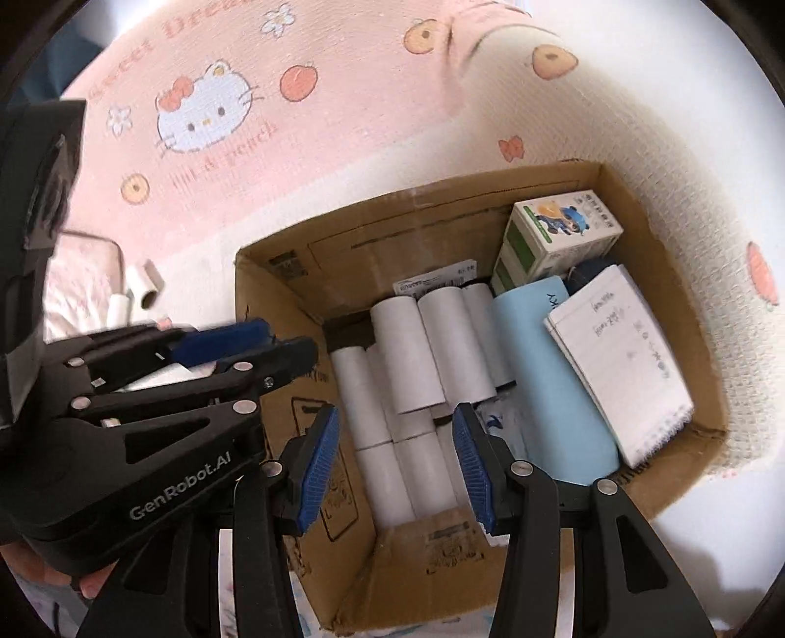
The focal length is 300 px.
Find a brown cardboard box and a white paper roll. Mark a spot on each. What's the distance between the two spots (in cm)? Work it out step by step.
Brown cardboard box: at (314, 278), depth ~ 21.8 cm
White paper roll: at (415, 386), depth ~ 23.5 cm
Offset across the image ~ 11.3 cm
Depth offset = 23.5 - 21.8 = 1.7 cm
Total distance = sqrt(offset across the image**2 + depth offset**2) = sqrt(11.3**2 + 1.7**2) = 11.4 cm
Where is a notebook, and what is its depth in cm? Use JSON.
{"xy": [628, 393], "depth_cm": 16.7}
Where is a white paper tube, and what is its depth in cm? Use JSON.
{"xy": [434, 497], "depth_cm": 23.5}
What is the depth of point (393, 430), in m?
0.254
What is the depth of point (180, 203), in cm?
37.9
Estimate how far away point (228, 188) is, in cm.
36.6
